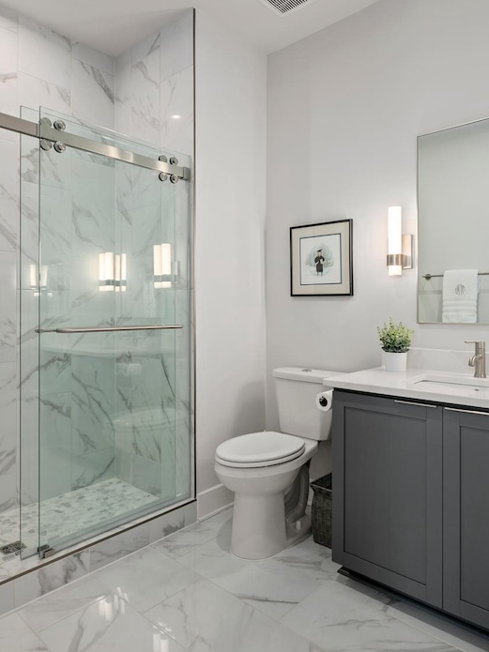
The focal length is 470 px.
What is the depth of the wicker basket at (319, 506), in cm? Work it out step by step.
Opposite edges: (323, 476), (323, 546)
Real size ≈ 34.5 cm
Size in the image = 546 − 476 = 70 px
Depth = focal length × real size / size in the image = 470 × 34.5 / 70 = 231.6 cm
